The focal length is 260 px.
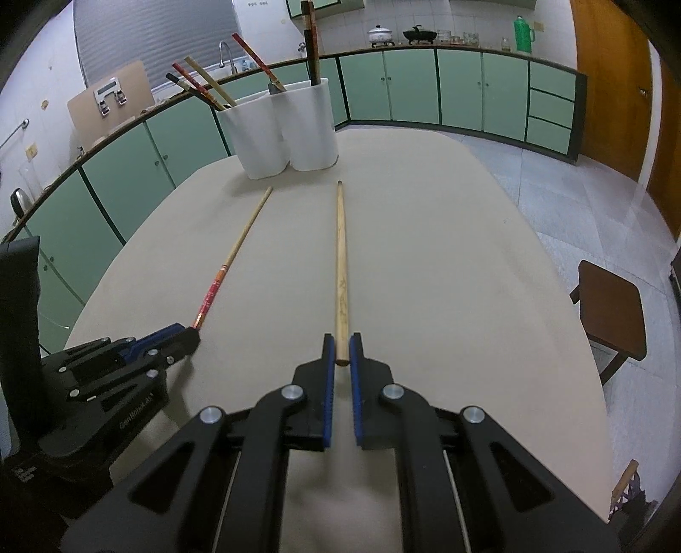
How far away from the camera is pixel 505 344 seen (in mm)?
133

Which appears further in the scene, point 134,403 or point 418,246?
point 418,246

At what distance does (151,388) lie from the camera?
0.09 meters

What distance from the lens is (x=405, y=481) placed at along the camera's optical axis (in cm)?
4.5

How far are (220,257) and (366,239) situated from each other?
142 millimetres

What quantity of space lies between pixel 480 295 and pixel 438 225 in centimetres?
8.0

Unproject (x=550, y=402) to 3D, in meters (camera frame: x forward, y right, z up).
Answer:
(0.100, 0.119, -0.071)

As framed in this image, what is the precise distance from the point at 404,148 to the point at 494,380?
33.5 cm

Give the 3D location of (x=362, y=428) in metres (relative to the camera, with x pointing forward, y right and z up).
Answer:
(0.064, 0.006, -0.042)

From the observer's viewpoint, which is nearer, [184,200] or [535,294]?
[535,294]

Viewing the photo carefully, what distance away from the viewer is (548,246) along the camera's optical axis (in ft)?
2.66

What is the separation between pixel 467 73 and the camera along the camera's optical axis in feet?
4.31

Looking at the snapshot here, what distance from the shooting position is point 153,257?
0.891 ft

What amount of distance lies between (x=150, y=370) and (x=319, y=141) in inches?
12.28

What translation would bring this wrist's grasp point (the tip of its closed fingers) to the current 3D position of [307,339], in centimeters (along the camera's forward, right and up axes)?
(3.4, -2.3, -0.2)

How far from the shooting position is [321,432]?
6.3 centimetres

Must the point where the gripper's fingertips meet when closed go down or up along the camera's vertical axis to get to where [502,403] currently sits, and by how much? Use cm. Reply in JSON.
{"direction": "down", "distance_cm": 3.2}

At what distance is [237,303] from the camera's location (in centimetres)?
19.4

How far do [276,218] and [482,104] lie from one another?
2072 millimetres

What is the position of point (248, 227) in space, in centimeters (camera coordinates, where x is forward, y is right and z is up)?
(26.1, -9.8, 5.4)

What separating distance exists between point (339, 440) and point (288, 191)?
0.903ft

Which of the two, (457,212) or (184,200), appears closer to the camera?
(457,212)

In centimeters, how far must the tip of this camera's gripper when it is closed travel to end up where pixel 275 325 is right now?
6.4

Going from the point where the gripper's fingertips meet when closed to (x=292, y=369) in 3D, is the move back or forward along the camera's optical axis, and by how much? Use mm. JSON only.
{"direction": "forward", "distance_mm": 20}

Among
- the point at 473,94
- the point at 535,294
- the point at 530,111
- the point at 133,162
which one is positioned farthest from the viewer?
the point at 473,94

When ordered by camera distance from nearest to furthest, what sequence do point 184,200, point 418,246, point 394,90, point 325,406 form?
point 325,406
point 418,246
point 184,200
point 394,90

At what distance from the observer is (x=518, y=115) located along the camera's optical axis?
1.31 meters
